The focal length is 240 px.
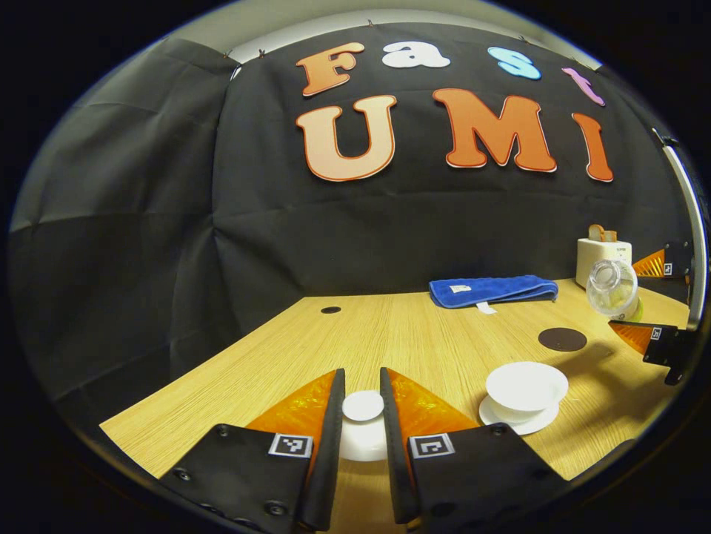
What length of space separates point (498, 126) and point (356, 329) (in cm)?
73.8

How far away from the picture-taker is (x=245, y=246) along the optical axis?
68.8cm

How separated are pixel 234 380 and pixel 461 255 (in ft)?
2.133

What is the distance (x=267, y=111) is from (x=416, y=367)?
89.6 cm

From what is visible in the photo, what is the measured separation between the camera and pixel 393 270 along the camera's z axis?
2.293ft

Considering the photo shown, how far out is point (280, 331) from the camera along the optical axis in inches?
19.45

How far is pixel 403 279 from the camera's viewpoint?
704mm

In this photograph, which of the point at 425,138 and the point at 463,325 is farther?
the point at 425,138

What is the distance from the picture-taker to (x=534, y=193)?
1.682 feet

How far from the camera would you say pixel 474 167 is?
1.804 ft

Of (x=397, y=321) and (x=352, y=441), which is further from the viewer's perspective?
(x=397, y=321)

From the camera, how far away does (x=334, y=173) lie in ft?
2.087

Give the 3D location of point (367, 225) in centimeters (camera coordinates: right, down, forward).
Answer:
(3.5, -13.4, 66.7)

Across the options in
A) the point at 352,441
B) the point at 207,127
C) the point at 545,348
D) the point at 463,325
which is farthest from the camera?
the point at 207,127

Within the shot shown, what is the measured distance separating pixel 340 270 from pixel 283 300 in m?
0.224

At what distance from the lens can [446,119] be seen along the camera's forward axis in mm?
525

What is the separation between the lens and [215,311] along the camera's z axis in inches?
24.36

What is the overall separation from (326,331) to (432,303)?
0.305m

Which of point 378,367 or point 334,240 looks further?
point 334,240

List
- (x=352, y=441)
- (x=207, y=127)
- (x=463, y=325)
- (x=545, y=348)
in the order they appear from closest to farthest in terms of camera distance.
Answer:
1. (x=352, y=441)
2. (x=545, y=348)
3. (x=463, y=325)
4. (x=207, y=127)

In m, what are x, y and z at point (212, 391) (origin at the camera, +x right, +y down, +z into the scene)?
(-0.207, 0.201, 0.249)

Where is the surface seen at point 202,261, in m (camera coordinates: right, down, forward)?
(-0.448, -0.021, 0.592)

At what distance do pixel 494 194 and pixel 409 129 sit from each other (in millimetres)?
321
